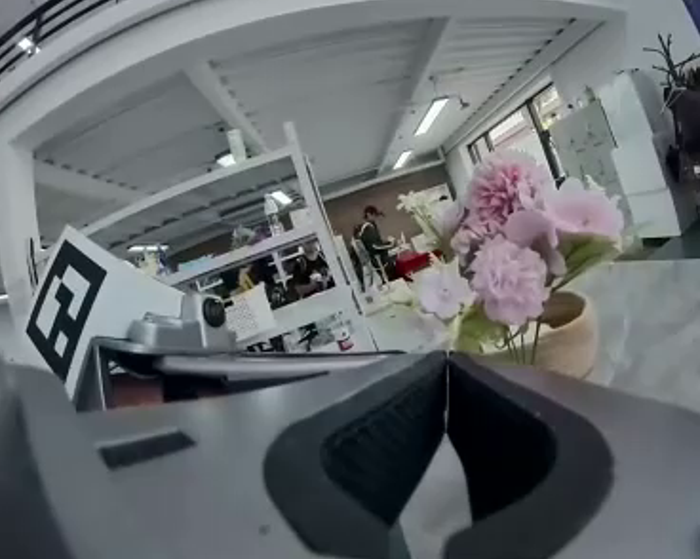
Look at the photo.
Input: Along the viewing direction, how far away is pixel (491, 59)?
Output: 2.57 m
Input: Along the viewing direction, how far away is pixel (457, 75)?
Output: 2.77 m
Input: Along the viewing direction, how far away is pixel (436, 10)?
Output: 1.40 m
